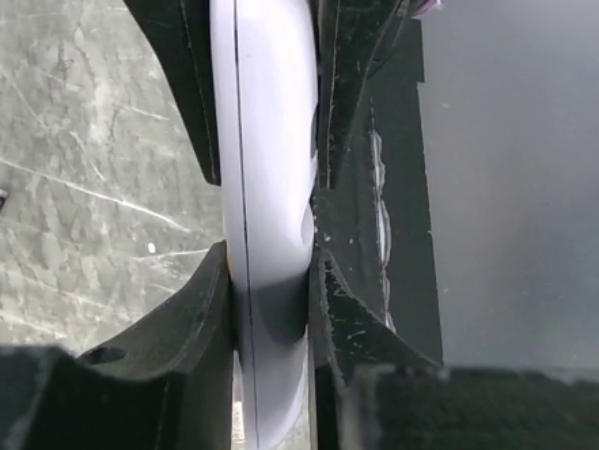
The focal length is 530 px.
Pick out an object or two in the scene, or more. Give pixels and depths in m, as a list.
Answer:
- grey remote (269, 140): 0.098 m

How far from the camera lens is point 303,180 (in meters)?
0.108

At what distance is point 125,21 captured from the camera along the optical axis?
432 mm

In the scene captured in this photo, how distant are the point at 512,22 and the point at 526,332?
12.91 inches

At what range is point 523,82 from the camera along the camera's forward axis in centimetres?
55.9

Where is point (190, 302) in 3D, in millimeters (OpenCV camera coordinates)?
(-21, 15, 104)

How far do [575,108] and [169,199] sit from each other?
17.77 inches

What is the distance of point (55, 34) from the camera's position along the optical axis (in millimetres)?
413

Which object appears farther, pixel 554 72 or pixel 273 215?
pixel 554 72

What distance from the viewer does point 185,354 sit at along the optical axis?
0.257 feet

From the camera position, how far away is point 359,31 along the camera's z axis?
93 mm

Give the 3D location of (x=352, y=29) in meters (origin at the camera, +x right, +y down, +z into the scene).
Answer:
(0.009, -0.035, 0.093)

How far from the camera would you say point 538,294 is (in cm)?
53.7

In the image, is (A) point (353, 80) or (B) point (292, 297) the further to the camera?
(B) point (292, 297)

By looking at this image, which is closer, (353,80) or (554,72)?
(353,80)

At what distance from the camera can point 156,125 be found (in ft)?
1.416

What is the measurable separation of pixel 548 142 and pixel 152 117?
407 mm

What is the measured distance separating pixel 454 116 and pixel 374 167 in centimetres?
10.9
